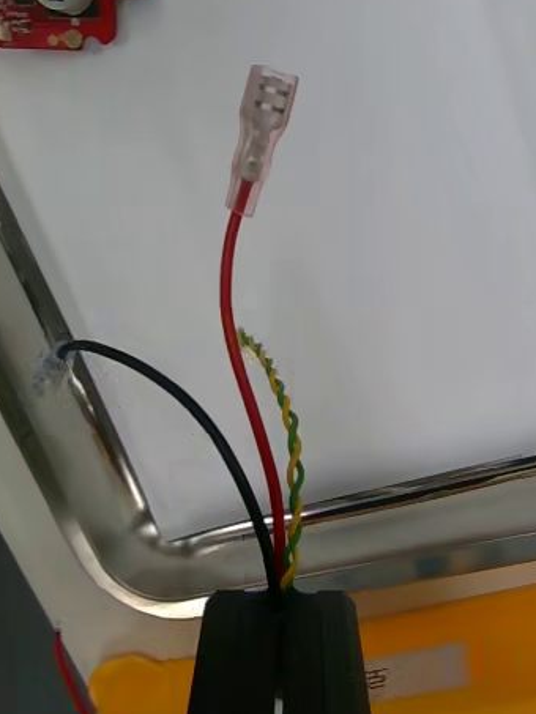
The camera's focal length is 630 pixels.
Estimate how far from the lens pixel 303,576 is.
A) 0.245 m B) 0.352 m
A) 0.245 m
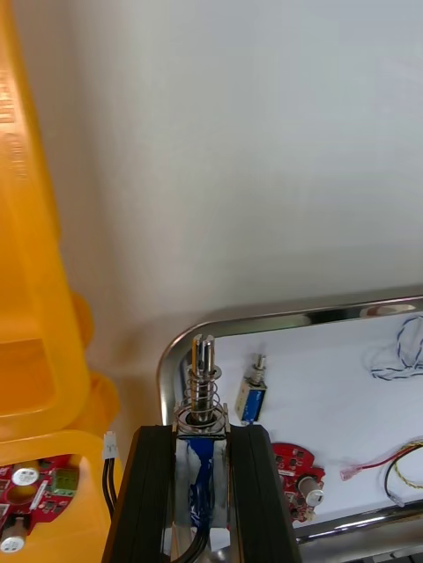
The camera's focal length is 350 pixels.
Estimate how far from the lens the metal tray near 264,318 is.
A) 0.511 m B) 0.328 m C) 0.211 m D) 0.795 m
C) 0.211 m
